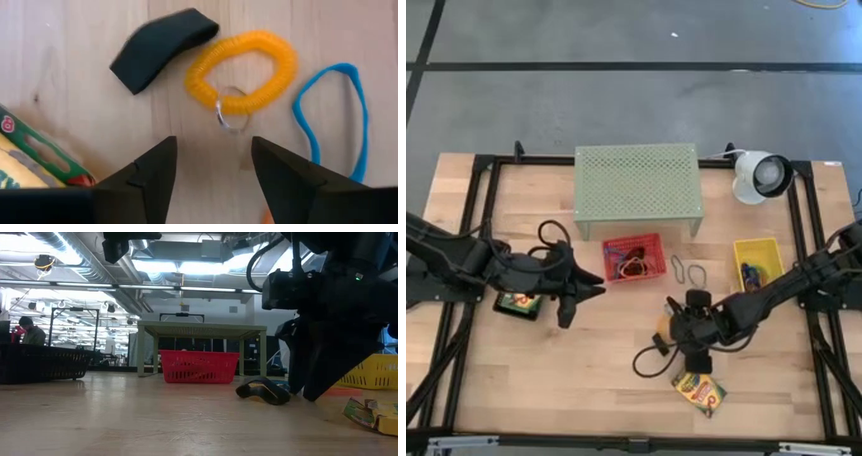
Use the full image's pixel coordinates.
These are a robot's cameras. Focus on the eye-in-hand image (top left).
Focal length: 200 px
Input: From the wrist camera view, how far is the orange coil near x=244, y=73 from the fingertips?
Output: 4.3 cm
